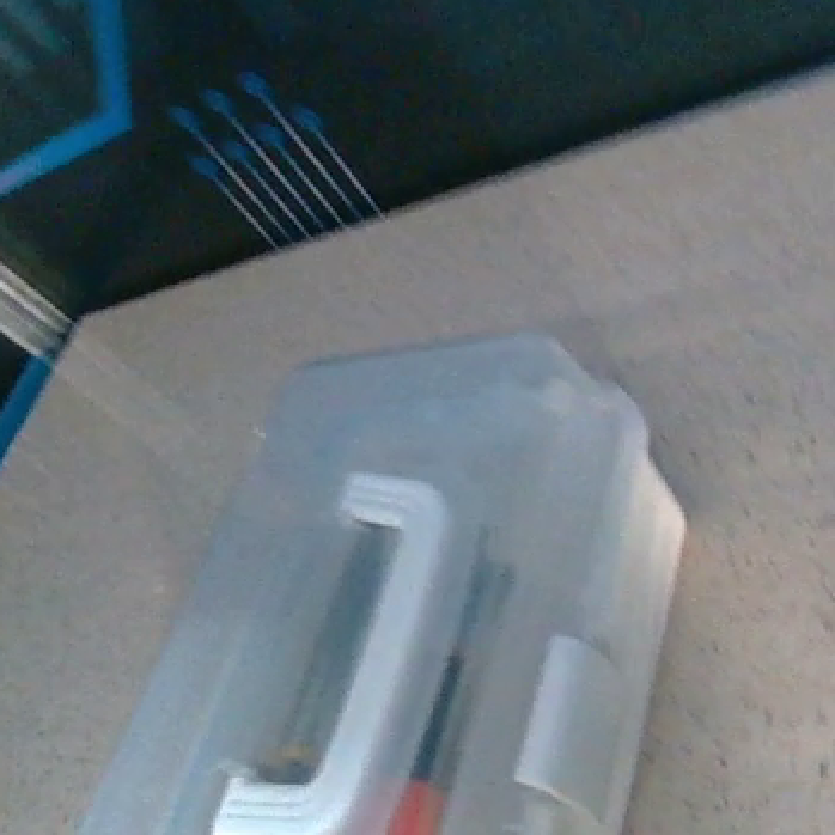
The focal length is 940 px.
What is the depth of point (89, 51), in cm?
65.9
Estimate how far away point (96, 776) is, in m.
0.524
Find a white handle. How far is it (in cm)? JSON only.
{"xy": [283, 817], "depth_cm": 27.5}
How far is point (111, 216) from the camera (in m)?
0.806
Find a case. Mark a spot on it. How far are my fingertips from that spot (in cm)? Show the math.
Where the fingertips would meet: pixel (436, 790), depth ≈ 9.3 cm
Case: pixel (367, 785), depth ≈ 27.1 cm
Forward = object depth − fingertip depth = 27.1 − 9.3 = 17.8 cm
Right of the fingertips ≈ -1.7 cm
Down from the fingertips ≈ 6.5 cm
Distance = √(forward² + right² + down²) = √(17.8² + (-1.7)² + 6.5²) = 19.0 cm
